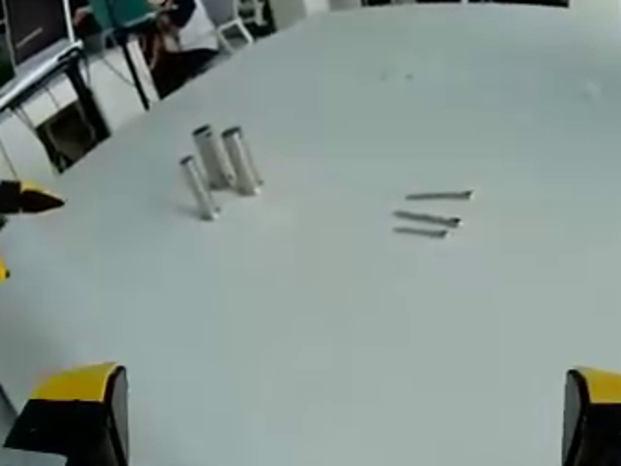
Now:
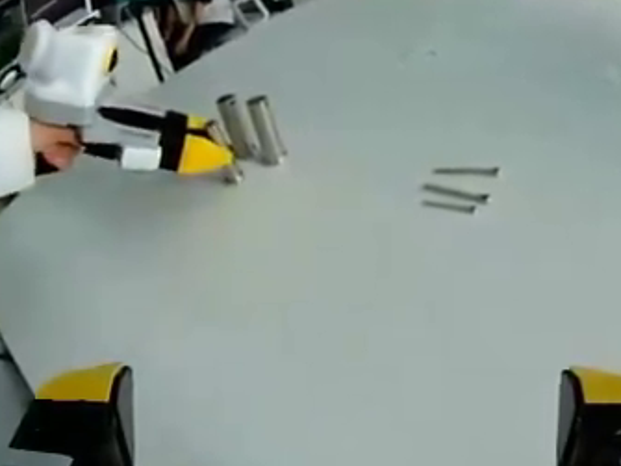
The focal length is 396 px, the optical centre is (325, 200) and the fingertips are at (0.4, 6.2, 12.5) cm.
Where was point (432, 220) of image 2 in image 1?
[408, 245]
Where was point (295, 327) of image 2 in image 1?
[273, 355]
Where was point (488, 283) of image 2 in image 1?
[462, 305]
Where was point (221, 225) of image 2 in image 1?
[201, 256]
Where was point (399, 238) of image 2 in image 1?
[373, 265]
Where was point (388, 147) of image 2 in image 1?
[363, 174]
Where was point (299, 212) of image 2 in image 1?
[275, 242]
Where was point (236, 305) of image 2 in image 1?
[215, 334]
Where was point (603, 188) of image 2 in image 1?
[580, 204]
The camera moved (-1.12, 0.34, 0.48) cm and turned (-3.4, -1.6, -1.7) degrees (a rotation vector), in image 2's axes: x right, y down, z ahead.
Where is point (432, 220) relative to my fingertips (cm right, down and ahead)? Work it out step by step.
Match in image 1: (408, 245)
Lens distortion: too large to triangulate
Estimated depth ~ 27.2 cm
Right of the camera ~ 7.6 cm
Down from the camera ~ 1.4 cm
From the fingertips = (right, down, depth) - fingertips = (7.6, 1.4, 27.2) - (0.4, 6.2, 12.5) = (7.2, -4.8, 14.7) cm
Between the fingers? no
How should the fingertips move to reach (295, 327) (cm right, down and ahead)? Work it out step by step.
Match in image 1: (273, 355)
Lens distortion: too large to triangulate
Estimated depth ~ 22.6 cm
Right of the camera ~ -1.8 cm
Down from the camera ~ 7.5 cm
From the fingertips = (right, down, depth) - fingertips = (-1.8, 7.5, 22.6) - (0.4, 6.2, 12.5) = (-2.2, 1.3, 10.1) cm
Between the fingers? no
